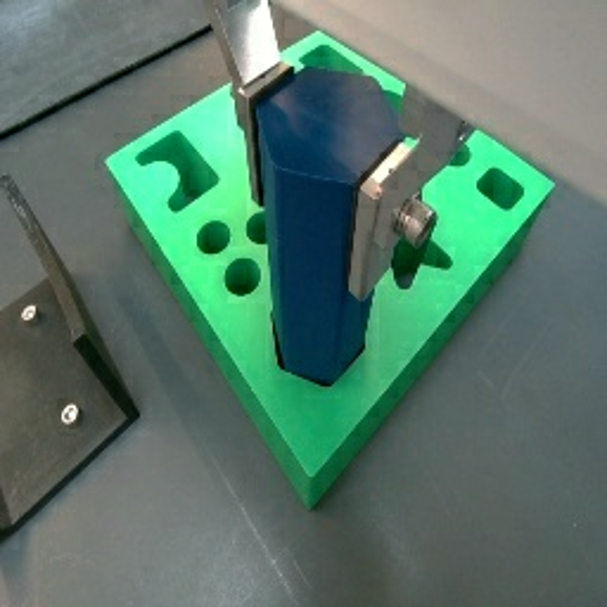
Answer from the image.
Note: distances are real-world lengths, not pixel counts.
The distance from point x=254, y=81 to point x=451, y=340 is 7.6 in.
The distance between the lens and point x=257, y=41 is 5.1 in.
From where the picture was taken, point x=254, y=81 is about 5.2 in away.
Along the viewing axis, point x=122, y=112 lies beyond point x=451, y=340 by 4.8 in.
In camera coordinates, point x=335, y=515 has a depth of 8.3 in.
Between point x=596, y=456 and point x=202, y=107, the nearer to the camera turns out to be point x=596, y=456.
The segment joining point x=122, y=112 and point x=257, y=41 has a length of 12.3 in.
